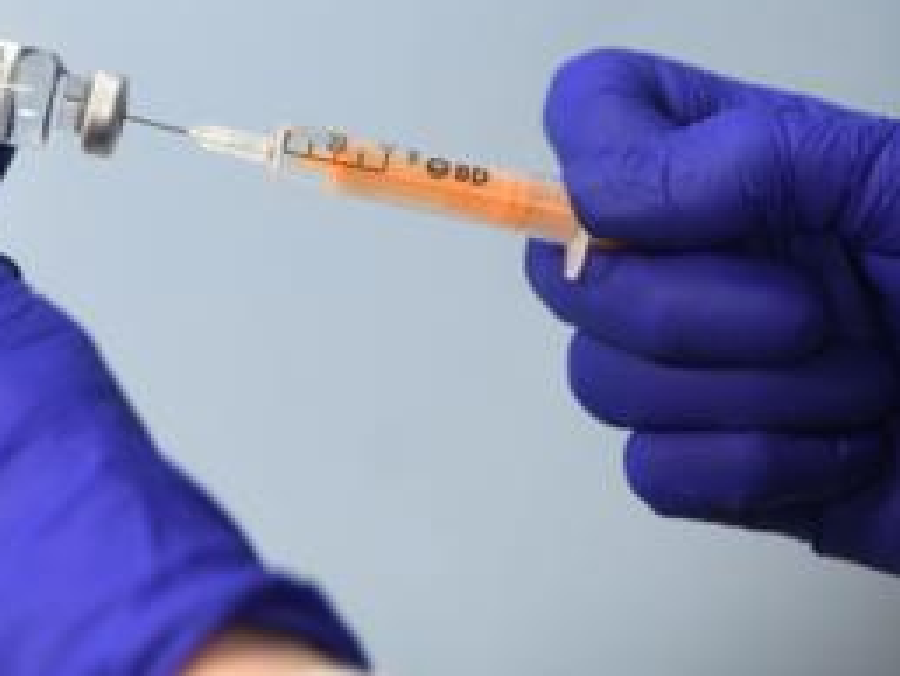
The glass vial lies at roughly 306 millimetres from the camera.
